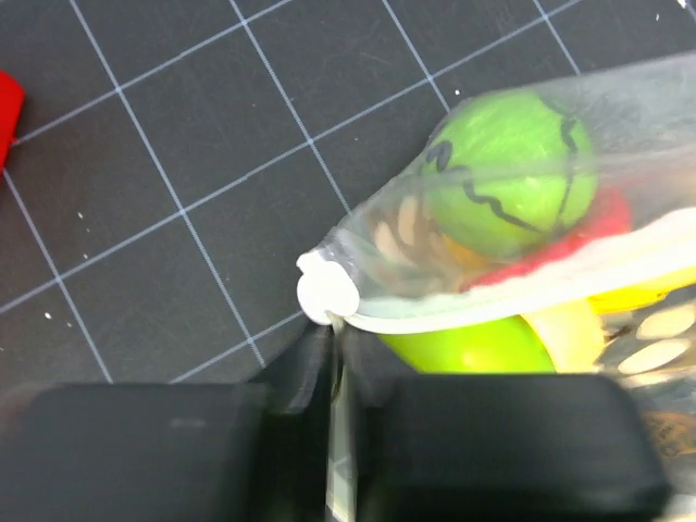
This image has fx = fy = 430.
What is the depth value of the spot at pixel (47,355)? 31.0 cm.
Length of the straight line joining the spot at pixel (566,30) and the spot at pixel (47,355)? 46.3 cm.
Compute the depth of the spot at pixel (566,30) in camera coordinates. 32.9 cm.
